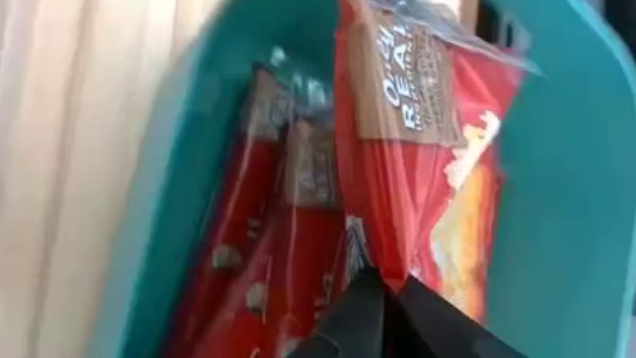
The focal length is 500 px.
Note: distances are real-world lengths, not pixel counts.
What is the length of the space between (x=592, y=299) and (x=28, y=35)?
0.239 metres

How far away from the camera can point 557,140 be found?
214 millimetres

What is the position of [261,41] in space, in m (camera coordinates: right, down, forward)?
(-0.024, -0.058, 0.213)

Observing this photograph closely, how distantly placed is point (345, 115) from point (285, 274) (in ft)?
0.227

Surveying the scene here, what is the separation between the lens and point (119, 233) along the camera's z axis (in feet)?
0.647

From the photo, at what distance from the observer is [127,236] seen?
0.648 ft

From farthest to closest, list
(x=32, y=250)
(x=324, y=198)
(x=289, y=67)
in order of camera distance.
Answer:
(x=289, y=67) > (x=32, y=250) > (x=324, y=198)

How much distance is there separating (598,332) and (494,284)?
5.1cm

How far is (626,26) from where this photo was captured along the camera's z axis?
1.873 meters

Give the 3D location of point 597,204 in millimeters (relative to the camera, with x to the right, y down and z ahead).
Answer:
(118, 11, 201)

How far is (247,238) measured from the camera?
0.596 feet

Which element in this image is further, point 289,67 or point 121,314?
point 289,67

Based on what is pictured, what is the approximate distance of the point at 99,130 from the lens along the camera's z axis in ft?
0.649

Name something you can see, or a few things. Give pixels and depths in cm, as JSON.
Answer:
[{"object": "open teal basket", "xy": [574, 154], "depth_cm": 20.9}, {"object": "red popcorn bag", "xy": [411, 124], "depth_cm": 10.8}]

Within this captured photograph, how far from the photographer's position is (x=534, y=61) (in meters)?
0.199

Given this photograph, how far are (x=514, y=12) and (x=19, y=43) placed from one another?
0.179 metres

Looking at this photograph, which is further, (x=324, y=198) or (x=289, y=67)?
(x=289, y=67)

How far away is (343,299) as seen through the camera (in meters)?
0.086
